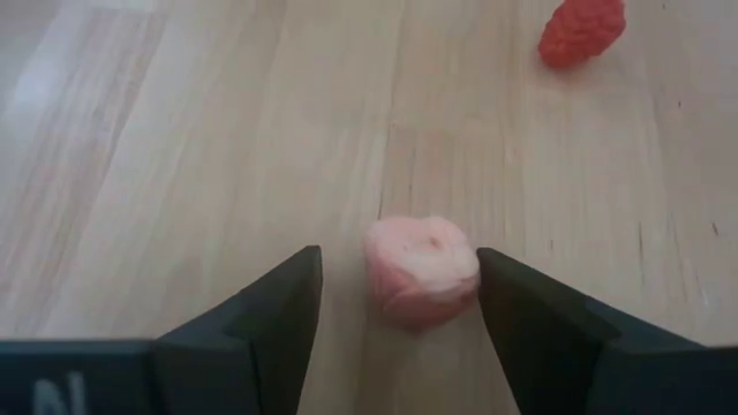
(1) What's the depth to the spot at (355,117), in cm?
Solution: About 13.6 centimeters.
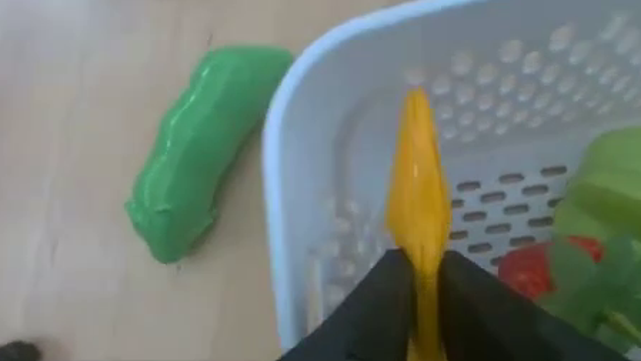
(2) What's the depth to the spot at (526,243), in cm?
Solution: About 14.8 centimeters.
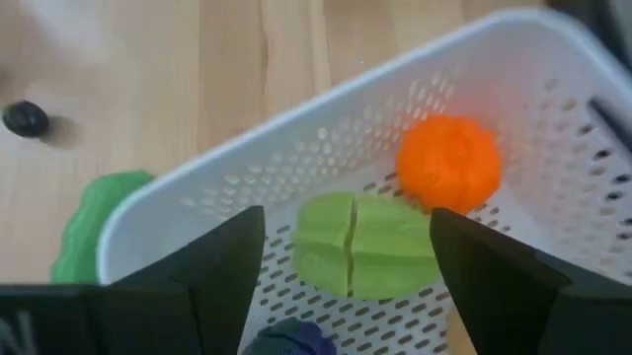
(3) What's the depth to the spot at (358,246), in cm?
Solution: About 14.1 centimeters.
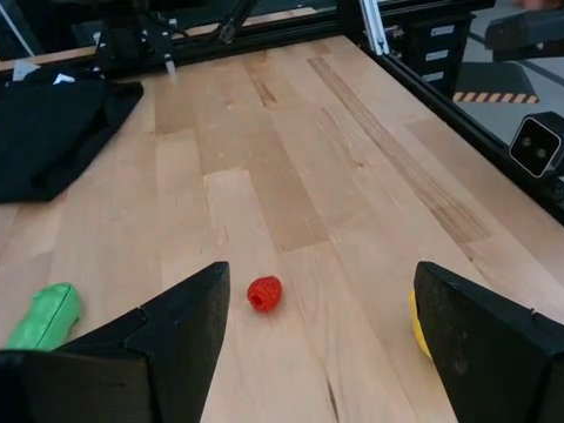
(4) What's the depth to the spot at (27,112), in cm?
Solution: About 49.7 centimeters.
